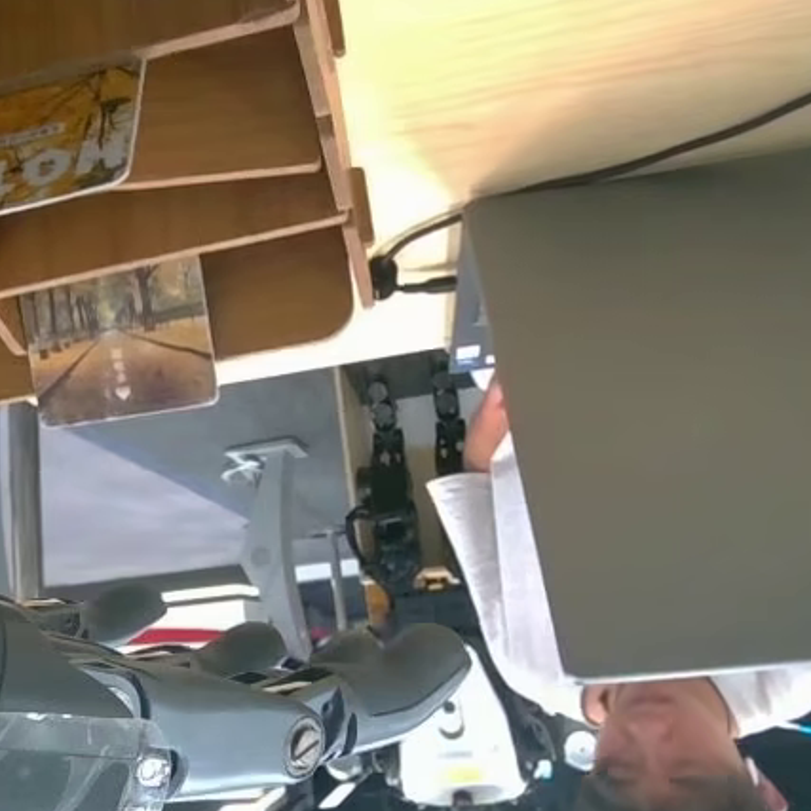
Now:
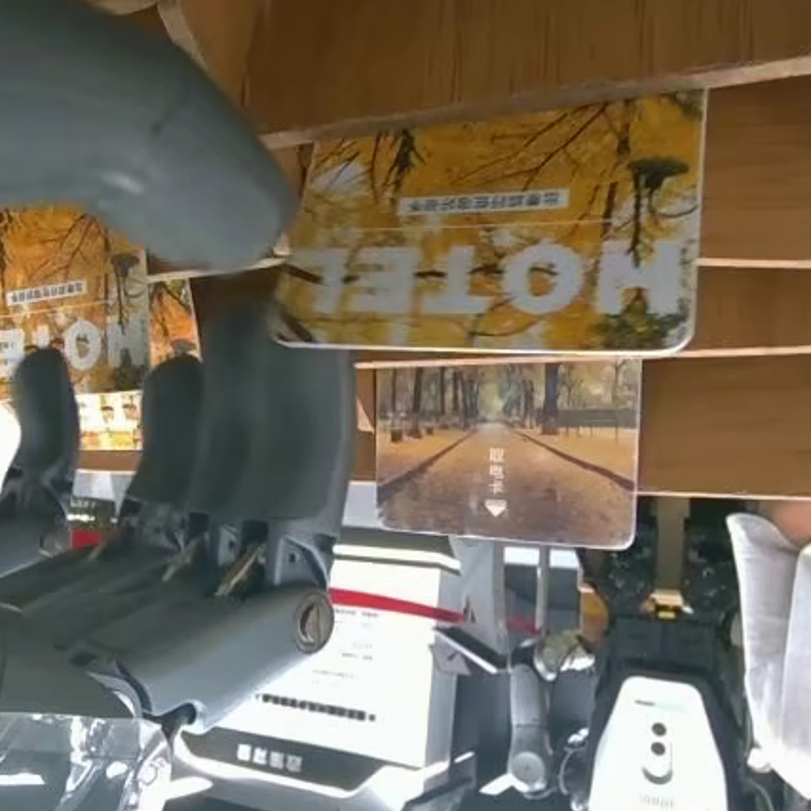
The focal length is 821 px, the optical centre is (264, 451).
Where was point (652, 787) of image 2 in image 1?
[449, 743]
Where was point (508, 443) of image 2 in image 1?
[123, 343]
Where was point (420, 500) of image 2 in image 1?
[69, 399]
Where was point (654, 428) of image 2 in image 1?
[217, 313]
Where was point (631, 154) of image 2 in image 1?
[101, 99]
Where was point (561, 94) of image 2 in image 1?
[59, 70]
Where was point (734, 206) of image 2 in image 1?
[206, 141]
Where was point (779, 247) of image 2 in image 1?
[235, 164]
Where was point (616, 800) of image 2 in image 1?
[423, 764]
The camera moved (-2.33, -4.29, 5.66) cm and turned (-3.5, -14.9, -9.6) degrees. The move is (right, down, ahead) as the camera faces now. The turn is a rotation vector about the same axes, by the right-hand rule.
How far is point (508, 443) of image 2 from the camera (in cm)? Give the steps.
Match in image 1: (123, 343)
Lens distortion: small
Corrected for the turn = (123, 343) rotated by (3.5, 14.9, 9.6) degrees = (361, 288)
Parallax in y = 288 - 443 = -155 px
Pixels from centre = 288 - 451 = -163 px
Depth = (focal length · move down - pixels from centre · move ahead) / parallax = (821 · (-4.29) - (-163) · 5.66) / (-155) = (-3522.09 - (-922.58)) / (-155) = -2599.51 / (-155) = 16.8 cm
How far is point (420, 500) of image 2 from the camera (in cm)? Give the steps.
Match in image 1: (69, 399)
Lens distortion: small
Corrected for the turn = (69, 399) rotated by (3.5, 14.9, 9.6) degrees = (300, 337)
Parallax in y = 337 - 500 = -163 px
Pixels from centre = 337 - 451 = -114 px
Depth = (focal length · move down - pixels from centre · move ahead) / parallax = (821 · (-4.29) - (-114) · 5.66) / (-163) = (-3522.09 - (-645.24)) / (-163) = -2876.85 / (-163) = 17.6 cm
